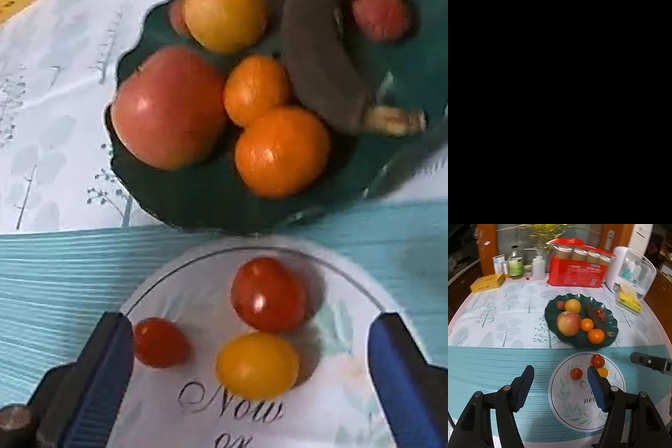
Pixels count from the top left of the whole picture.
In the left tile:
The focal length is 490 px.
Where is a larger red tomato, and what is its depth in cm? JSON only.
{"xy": [269, 294], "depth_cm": 20.9}
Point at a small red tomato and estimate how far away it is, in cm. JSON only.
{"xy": [161, 342], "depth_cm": 23.1}
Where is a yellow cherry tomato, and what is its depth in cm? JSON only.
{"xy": [257, 364], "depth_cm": 19.6}
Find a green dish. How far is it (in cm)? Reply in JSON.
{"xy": [441, 76], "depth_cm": 21.6}
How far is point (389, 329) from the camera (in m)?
0.107
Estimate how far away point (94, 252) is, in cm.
31.0
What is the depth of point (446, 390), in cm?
8.4
